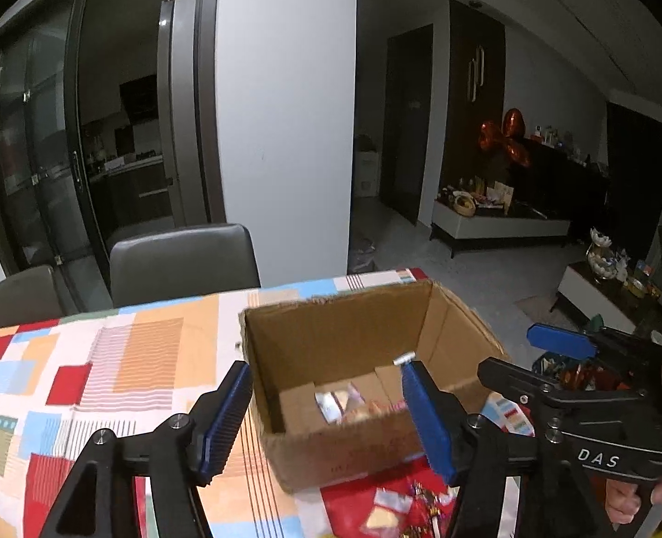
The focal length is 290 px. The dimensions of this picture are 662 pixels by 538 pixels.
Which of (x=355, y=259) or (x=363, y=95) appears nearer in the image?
(x=355, y=259)

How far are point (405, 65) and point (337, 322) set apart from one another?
10.327 feet

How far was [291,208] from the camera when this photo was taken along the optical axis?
1303mm

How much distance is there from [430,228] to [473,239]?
0.415 meters

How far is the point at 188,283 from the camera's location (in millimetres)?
578

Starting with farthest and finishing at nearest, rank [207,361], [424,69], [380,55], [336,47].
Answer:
[380,55]
[424,69]
[336,47]
[207,361]

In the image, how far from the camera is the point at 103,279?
1229 mm

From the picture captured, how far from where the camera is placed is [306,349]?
32.2 cm

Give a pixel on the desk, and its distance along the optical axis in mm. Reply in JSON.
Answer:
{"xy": [113, 362], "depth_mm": 368}

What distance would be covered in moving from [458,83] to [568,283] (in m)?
1.751

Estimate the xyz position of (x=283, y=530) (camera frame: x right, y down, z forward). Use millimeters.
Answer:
(-49, 266, 196)

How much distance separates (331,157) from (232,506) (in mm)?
1272

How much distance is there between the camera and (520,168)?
2.231m

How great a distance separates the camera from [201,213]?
1.288 m

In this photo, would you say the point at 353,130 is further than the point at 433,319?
Yes

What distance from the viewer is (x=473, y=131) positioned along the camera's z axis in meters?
2.053

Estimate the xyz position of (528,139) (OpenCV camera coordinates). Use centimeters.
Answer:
(192.2, -131.9, 208.8)

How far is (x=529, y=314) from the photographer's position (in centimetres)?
161.6
